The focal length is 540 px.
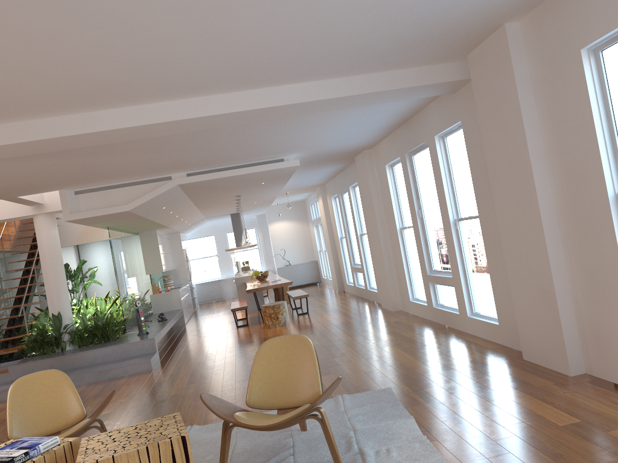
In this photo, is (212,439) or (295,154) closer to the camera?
(212,439)

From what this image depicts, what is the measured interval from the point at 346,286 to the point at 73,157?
8.44 meters

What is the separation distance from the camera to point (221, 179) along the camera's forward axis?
794cm

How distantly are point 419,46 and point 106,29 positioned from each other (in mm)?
2462

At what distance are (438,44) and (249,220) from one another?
13.7 m

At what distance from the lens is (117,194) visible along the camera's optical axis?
7.70 metres

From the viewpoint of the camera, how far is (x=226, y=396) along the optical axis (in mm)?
5364

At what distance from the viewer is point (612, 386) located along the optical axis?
377cm

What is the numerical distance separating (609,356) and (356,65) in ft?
9.82

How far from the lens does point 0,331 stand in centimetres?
998

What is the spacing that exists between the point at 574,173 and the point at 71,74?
361cm

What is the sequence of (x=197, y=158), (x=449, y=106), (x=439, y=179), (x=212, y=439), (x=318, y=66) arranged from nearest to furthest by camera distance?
(x=212, y=439) → (x=318, y=66) → (x=449, y=106) → (x=439, y=179) → (x=197, y=158)

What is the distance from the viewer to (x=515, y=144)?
4.34 m

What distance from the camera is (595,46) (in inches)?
138

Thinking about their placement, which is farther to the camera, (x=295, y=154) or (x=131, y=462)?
(x=295, y=154)

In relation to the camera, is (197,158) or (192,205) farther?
(192,205)

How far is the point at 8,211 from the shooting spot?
27.6 ft

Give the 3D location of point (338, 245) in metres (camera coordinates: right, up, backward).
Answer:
(0.73, -0.35, -13.08)

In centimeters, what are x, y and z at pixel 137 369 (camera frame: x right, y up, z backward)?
(-238, -191, -743)

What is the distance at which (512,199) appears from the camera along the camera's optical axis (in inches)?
179

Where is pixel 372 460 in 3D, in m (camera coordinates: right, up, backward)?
(0.38, -1.39, -3.23)

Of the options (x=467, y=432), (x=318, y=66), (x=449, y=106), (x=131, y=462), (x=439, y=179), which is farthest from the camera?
(x=439, y=179)

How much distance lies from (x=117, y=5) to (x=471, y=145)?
368 centimetres
